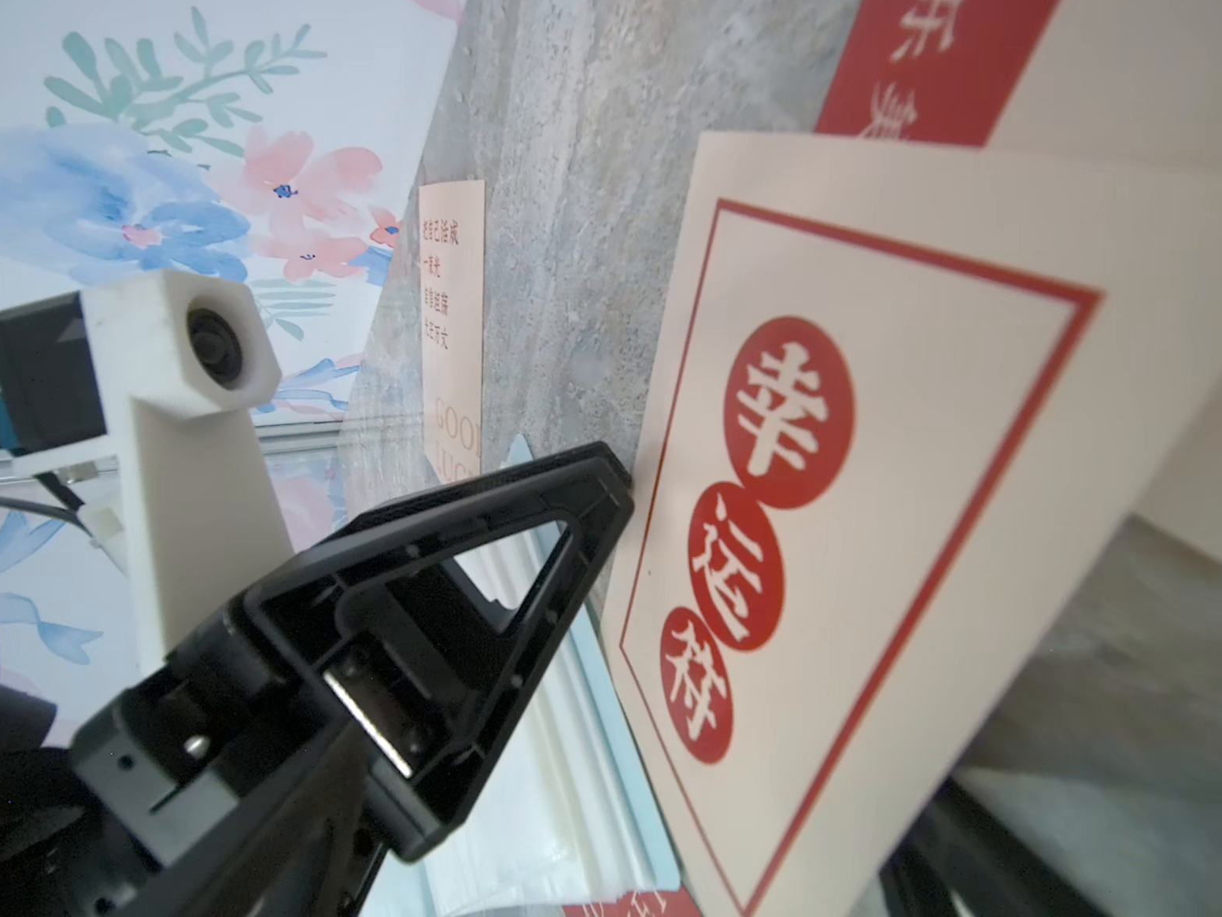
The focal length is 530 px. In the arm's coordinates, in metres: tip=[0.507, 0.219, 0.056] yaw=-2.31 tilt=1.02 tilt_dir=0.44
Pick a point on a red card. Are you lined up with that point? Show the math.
Red card: pixel (943, 33)
Where the gripper would land if lowered straight down: (753, 686)
Offset right in the picture ≈ 0.028 m
Offset up in the picture ≈ 0.110 m
Picture right, in the arm's axes = (cos(yaw), sin(yaw)) = (cos(-2.31), sin(-2.31)) = (-0.674, -0.739)
Picture up, in the arm's axes = (-sin(yaw), cos(yaw)) = (0.739, -0.674)
Move = offset right × picture right + offset up × picture up = 0.028 × (-0.674, -0.739) + 0.110 × (0.739, -0.674) = (0.062, -0.095) m
Goal = tip + move = (0.507, 0.219) + (0.062, -0.095) = (0.569, 0.124) m
Distance to move = √(0.062² + (-0.095)²) = 0.113 m
Lined up (within 0.02 m)? 0.113 ≥ 0.02, so no
